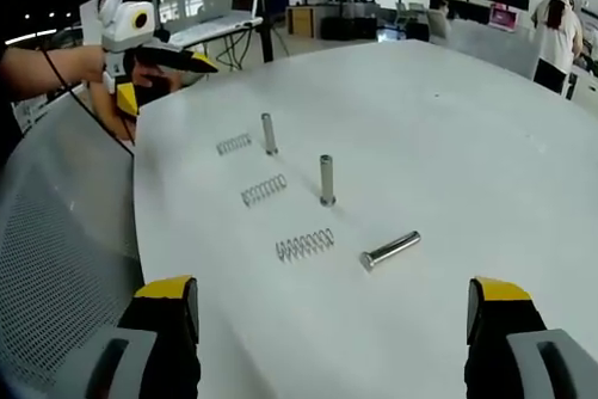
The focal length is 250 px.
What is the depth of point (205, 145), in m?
0.371
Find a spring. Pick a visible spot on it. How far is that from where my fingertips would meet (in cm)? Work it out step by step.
Where the fingertips would meet: pixel (332, 288), depth ≈ 12.5 cm
Spring: pixel (299, 247), depth ≈ 22.5 cm
Ahead = object depth − fingertip depth = 22.5 − 12.5 = 10.0 cm
Right of the fingertips ≈ -2.8 cm
Down from the fingertips ≈ 0.7 cm
Distance = √(ahead² + right² + down²) = √(10.0² + (-2.8)² + 0.7²) = 10.4 cm
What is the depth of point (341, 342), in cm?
15.6
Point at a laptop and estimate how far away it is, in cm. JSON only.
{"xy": [240, 16], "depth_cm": 61.7}
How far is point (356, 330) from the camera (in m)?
0.163
